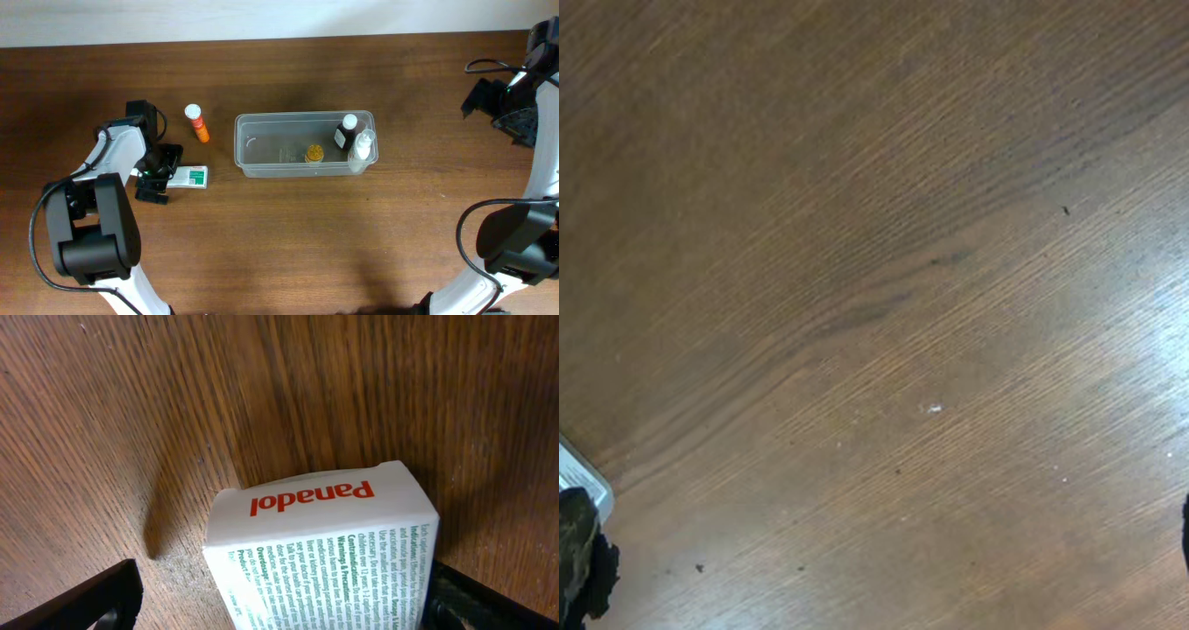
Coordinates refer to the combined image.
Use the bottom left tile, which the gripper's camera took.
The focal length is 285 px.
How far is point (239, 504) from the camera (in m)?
0.069
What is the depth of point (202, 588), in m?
0.108
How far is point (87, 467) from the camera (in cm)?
8.6
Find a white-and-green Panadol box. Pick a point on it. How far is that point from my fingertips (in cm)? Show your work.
Where the fingertips would meet: at (277, 573), depth ≈ 9.5 cm
White-and-green Panadol box: at (323, 543), depth ≈ 6.0 cm
Ahead = object depth - fingertip depth = 6.0 - 9.5 = -3.5 cm
Right of the fingertips ≈ 1.0 cm
Down from the fingertips ≈ -1.9 cm
Total distance = sqrt(ahead^2 + right^2 + down^2) = sqrt((-3.5)^2 + 1.0^2 + (-1.9)^2) = 4.1 cm
